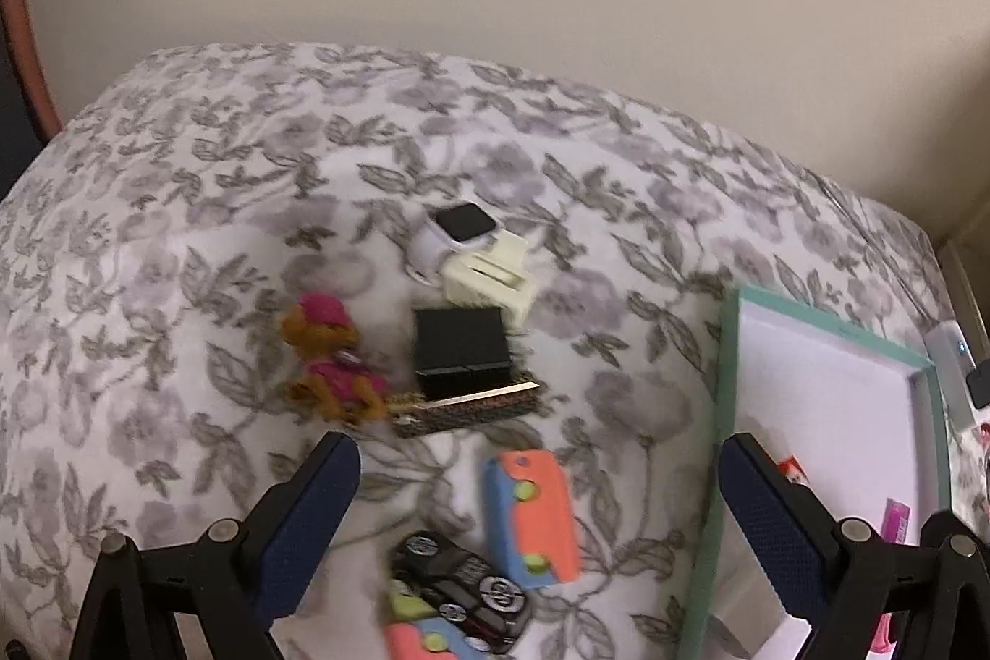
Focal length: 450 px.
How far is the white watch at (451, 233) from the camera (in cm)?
27.4
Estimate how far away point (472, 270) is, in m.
0.26
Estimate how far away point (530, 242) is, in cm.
31.1
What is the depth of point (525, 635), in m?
0.18
